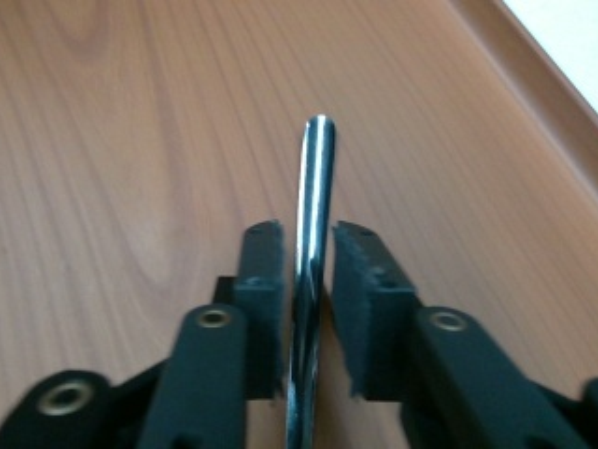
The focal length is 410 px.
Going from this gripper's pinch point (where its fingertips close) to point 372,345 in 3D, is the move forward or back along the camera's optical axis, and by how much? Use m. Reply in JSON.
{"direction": "back", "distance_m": 0.040}

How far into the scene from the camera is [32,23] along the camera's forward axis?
0.483 feet

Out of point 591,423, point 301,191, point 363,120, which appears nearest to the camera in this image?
point 591,423

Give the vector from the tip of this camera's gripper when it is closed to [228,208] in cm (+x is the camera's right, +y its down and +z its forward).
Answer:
(-2.2, -1.1, 1.4)

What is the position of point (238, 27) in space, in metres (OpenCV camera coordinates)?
(-0.023, -0.075, 0.153)

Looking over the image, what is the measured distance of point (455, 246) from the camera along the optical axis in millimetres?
128

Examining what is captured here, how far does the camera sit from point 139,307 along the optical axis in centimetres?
11.3

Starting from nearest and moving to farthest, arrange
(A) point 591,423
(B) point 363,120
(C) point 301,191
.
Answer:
(A) point 591,423, (C) point 301,191, (B) point 363,120

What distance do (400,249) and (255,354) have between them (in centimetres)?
6.8

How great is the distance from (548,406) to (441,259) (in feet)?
0.253

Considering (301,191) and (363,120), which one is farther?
(363,120)

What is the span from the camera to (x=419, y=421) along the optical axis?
0.067 metres

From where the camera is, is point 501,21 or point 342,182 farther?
point 501,21

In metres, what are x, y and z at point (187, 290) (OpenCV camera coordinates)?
(-0.032, 0.019, 0.116)

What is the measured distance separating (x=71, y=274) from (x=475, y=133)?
138mm

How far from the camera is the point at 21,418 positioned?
0.157ft

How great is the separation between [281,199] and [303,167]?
1.2 centimetres

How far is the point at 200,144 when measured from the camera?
0.134 m

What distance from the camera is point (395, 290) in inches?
2.78

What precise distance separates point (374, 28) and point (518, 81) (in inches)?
2.16

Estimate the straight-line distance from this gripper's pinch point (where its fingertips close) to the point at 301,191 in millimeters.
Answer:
18

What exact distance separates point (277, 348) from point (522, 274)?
89mm

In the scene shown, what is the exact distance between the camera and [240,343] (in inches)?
2.36

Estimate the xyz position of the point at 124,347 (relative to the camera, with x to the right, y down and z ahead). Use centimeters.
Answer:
(-4.9, 3.4, 10.9)

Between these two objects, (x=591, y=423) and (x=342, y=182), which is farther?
(x=342, y=182)

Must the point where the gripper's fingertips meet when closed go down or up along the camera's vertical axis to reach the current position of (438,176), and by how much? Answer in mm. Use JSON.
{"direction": "up", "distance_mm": 22}

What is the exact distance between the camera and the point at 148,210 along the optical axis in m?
0.124
